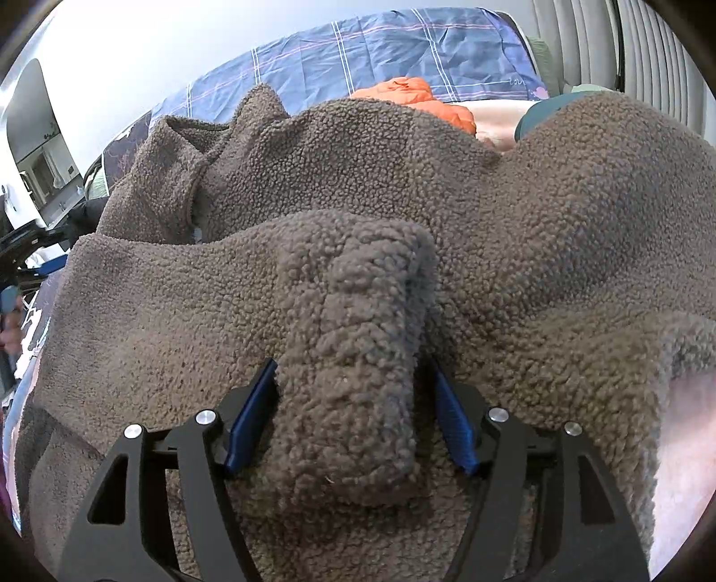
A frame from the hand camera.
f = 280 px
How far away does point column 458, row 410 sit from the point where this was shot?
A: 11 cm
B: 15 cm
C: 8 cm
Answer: C
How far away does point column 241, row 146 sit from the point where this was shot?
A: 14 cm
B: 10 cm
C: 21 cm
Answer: C
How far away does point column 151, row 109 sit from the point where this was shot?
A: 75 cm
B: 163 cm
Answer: A
